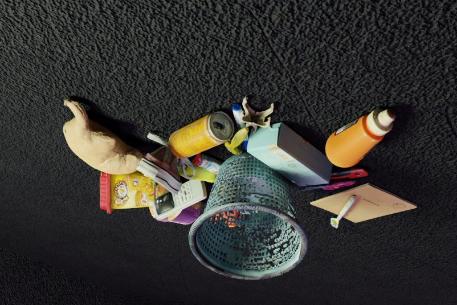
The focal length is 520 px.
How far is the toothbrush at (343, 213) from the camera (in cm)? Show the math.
Edge pixels: (354, 194), (332, 226)
Actual size parallel to the image plane ≈ 9.2 cm
Apparent size = √((354 − 332)² + (226 − 194)²) = 39 px
Distance = focal length × actual size ÷ apparent size = 520 × 9.2 ÷ 39 = 122.7 cm
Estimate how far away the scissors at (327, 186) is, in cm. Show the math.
Edge pixels: (300, 191), (356, 181)
Actual size parallel to the image plane ≈ 11.8 cm
Apparent size = √((356 − 300)² + (191 − 181)²) = 57 px
Distance = focal length × actual size ÷ apparent size = 520 × 11.8 ÷ 57 = 107.6 cm
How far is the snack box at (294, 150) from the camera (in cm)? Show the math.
Edge pixels: (253, 132), (328, 183)
Actual size parallel to the image plane ≈ 17.3 cm
Apparent size = √((328 − 253)² + (183 − 132)²) = 91 px
Distance = focal length × actual size ÷ apparent size = 520 × 17.3 ÷ 91 = 98.9 cm
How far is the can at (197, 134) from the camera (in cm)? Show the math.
Edge pixels: (170, 149), (233, 121)
Actual size parallel to the image plane ≈ 13.0 cm
Apparent size = √((233 − 170)² + (149 − 121)²) = 69 px
Distance = focal length × actual size ÷ apparent size = 520 × 13.0 ÷ 69 = 98.0 cm
